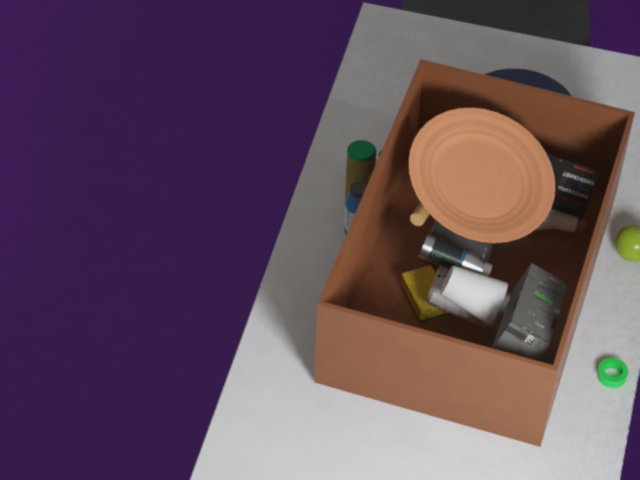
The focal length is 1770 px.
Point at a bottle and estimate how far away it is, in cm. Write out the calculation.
Pixel: (451, 256)
Edges: (421, 244), (489, 272)
Apparent span = √((489 − 421)² + (272 − 244)²) = 74 px
Real span ≈ 12.8 cm
Distance = focal length × real span / apparent span = 1770 × 12.8 / 74 = 306.2 cm
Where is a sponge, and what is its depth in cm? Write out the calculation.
Pixel: (418, 293)
Edges: (415, 270), (430, 318)
Apparent span = √((430 − 415)² + (318 − 270)²) = 50 px
Real span ≈ 9.3 cm
Distance = focal length × real span / apparent span = 1770 × 9.3 / 50 = 329.2 cm
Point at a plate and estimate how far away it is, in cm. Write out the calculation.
Pixel: (482, 175)
Edges: (424, 127), (540, 223)
Apparent span = √((540 − 424)² + (223 − 127)²) = 151 px
Real span ≈ 26.5 cm
Distance = focal length × real span / apparent span = 1770 × 26.5 / 151 = 310.6 cm
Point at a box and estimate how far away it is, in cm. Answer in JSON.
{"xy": [531, 314], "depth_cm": 290.4}
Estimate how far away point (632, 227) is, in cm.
319.1
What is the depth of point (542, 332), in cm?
287.8
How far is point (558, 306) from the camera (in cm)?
295.6
